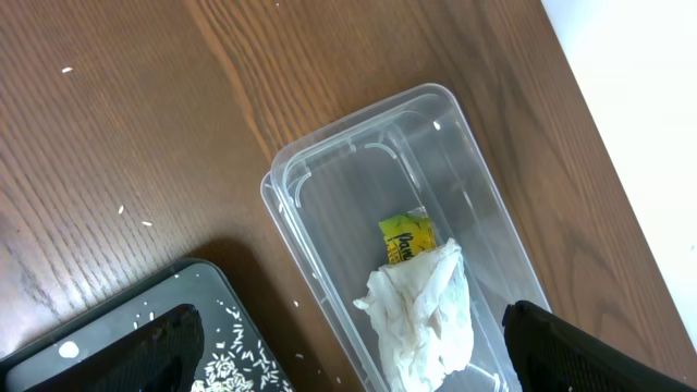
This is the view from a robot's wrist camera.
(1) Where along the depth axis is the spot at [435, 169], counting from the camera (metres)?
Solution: 0.348 m.
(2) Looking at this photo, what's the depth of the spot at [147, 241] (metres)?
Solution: 0.281 m.
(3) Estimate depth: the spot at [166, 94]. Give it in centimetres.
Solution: 28.8 cm.
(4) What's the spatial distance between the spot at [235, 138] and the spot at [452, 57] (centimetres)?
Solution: 23.2 cm.
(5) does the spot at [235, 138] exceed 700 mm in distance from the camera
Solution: No.
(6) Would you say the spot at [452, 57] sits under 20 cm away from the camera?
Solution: No.
